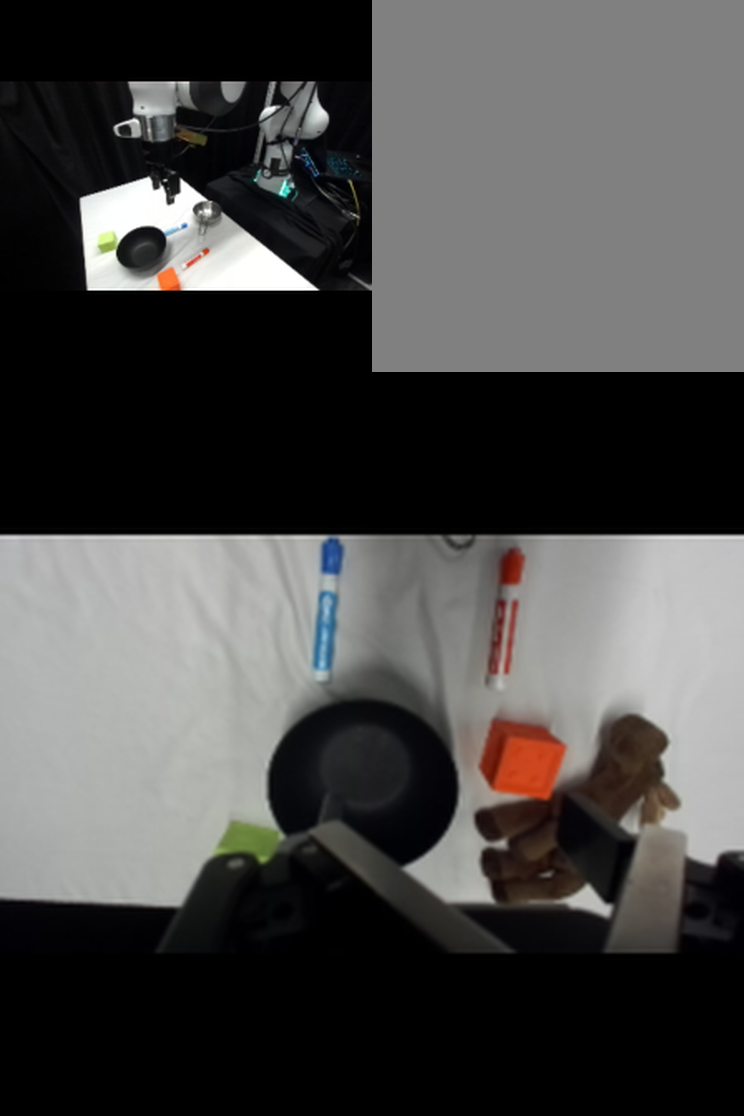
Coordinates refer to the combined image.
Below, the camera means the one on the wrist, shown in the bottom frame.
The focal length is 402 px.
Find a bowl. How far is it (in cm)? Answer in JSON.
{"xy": [363, 775], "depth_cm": 42.1}
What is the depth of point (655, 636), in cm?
37.8
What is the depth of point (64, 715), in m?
0.406
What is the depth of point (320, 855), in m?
0.103
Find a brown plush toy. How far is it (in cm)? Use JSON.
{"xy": [536, 842], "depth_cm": 42.0}
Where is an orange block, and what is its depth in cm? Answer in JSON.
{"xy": [523, 758], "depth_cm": 36.9}
